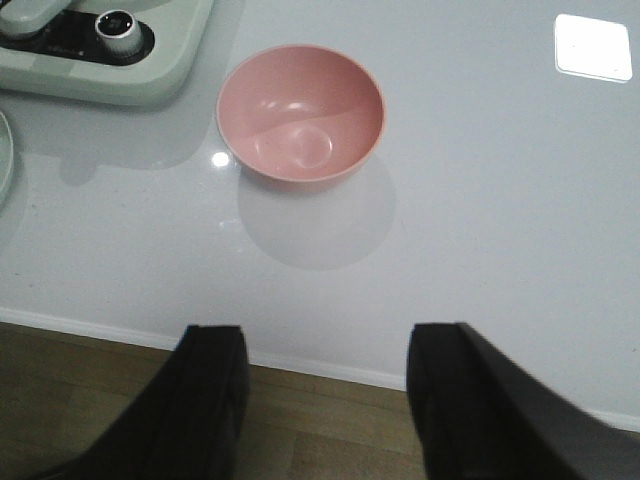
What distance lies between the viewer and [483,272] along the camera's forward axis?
0.40 metres

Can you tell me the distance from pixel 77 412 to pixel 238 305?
0.89m

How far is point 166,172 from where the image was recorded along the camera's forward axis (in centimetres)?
42.9

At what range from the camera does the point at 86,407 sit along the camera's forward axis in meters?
1.07

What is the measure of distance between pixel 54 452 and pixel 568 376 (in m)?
1.05

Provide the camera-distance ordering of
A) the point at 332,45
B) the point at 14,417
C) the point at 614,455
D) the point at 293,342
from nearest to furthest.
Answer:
the point at 614,455
the point at 293,342
the point at 332,45
the point at 14,417

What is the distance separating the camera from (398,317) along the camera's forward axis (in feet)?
1.26

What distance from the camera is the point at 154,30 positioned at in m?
0.41

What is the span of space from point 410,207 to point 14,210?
0.33 metres

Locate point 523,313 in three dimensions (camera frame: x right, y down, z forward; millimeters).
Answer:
(163, 67, 391)

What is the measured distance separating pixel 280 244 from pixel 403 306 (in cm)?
11.1

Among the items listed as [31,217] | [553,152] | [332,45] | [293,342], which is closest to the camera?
[293,342]

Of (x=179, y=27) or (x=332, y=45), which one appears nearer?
(x=179, y=27)

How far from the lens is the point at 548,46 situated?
1.669ft

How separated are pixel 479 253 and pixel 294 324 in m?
0.16

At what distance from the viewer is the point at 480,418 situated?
0.275 ft

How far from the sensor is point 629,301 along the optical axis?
398 millimetres

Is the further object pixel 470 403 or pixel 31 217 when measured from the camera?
pixel 31 217

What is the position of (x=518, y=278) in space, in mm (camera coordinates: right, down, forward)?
(164, 41, 402)

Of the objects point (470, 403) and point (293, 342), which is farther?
point (293, 342)

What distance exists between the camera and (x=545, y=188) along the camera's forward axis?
1.439 ft

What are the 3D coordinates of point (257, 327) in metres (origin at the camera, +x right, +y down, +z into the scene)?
(-0.046, 0.076, 0.377)

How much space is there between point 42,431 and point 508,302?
1.05 m
